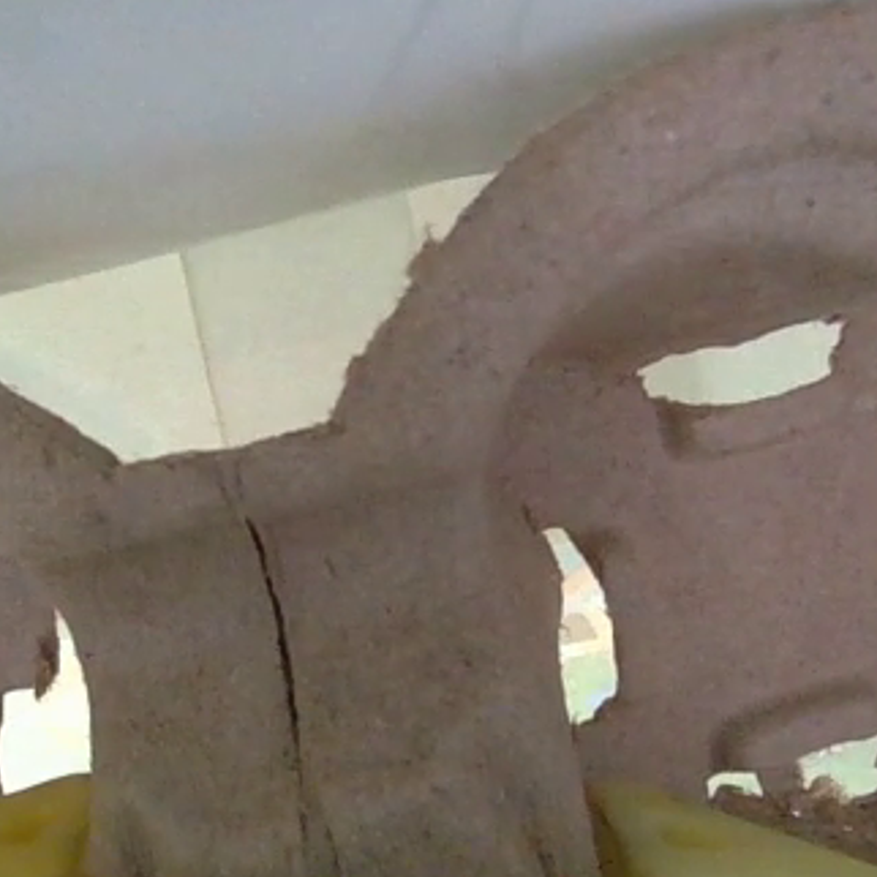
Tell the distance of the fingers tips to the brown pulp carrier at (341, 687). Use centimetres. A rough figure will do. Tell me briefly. The brown pulp carrier at (341, 687) is located 3 cm from the end effector's fingertips.
